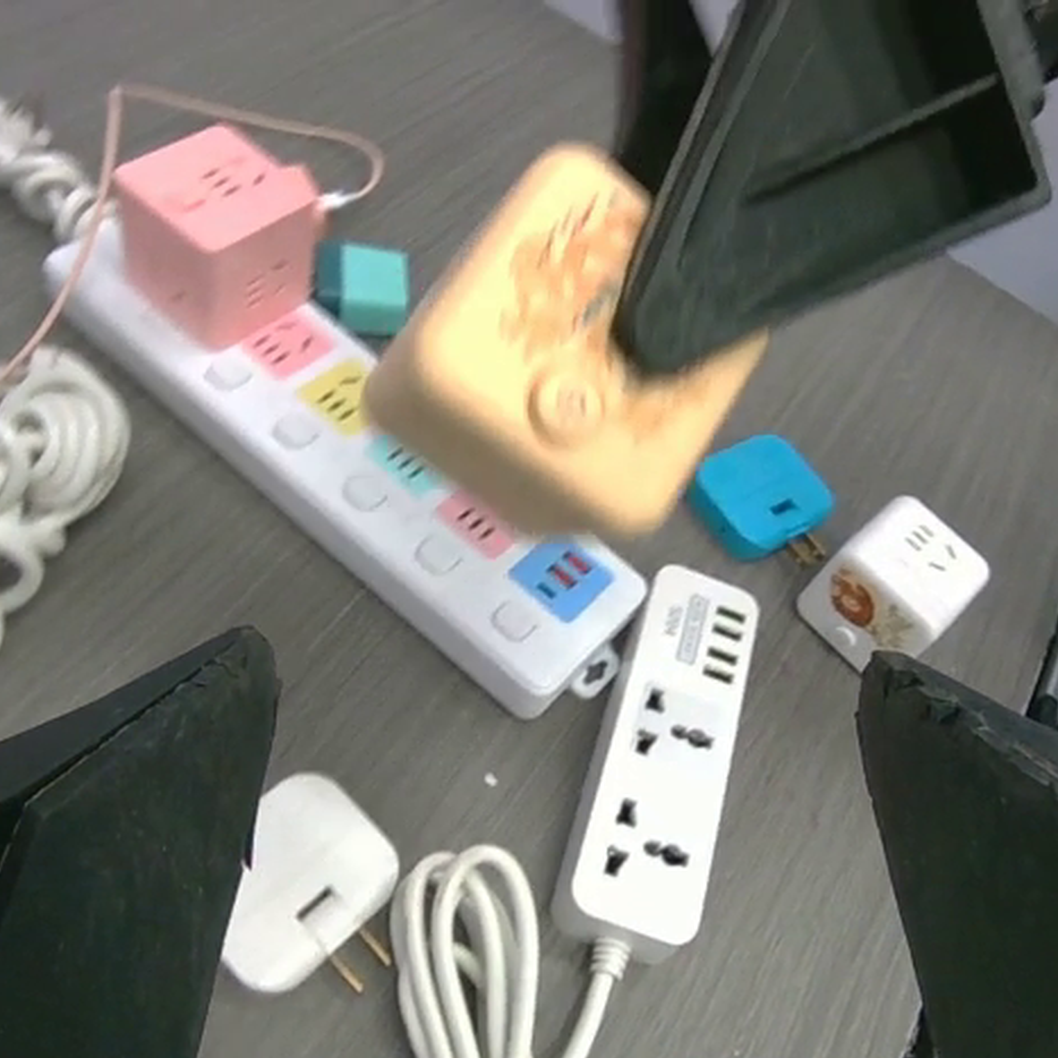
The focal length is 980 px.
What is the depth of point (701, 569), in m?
0.47
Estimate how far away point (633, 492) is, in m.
0.18
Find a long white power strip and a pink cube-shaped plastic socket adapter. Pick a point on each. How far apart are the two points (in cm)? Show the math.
Long white power strip: at (637, 871), depth ≈ 35.3 cm
Pink cube-shaped plastic socket adapter: at (223, 216), depth ≈ 39.4 cm
Difference in the image plane ≈ 30.0 cm
Depth difference = 39.4 - 35.3 = 4.1 cm
Total distance = sqrt(difference in the image plane^2 + depth difference^2) = sqrt(30.0^2 + 4.1^2) = 30.3 cm
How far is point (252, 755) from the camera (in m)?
0.14
